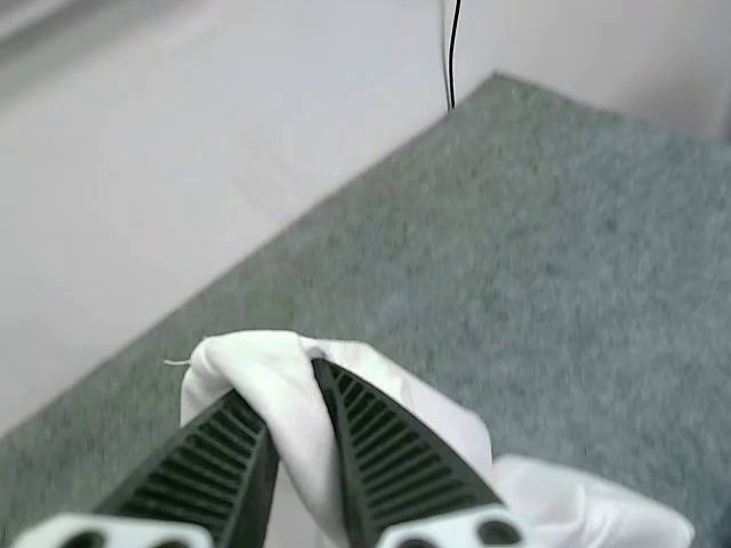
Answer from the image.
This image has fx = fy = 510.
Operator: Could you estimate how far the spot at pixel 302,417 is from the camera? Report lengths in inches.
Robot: The camera is 4.3 in from the spot at pixel 302,417.
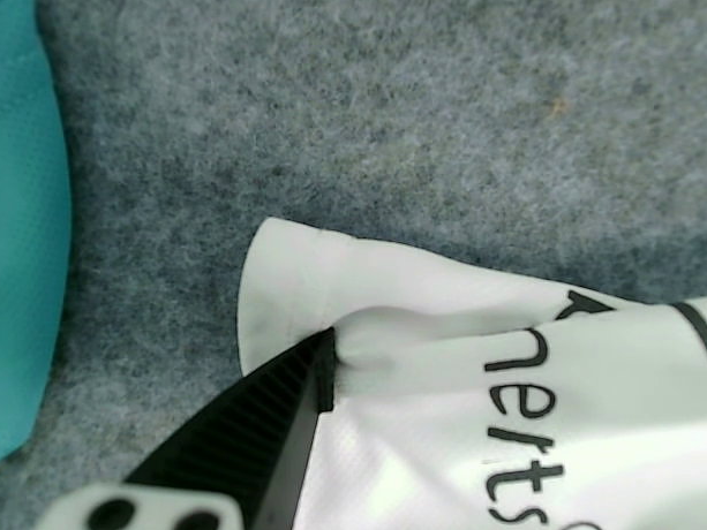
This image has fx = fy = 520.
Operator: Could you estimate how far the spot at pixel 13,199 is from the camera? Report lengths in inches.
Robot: The camera is 4.0 in from the spot at pixel 13,199.
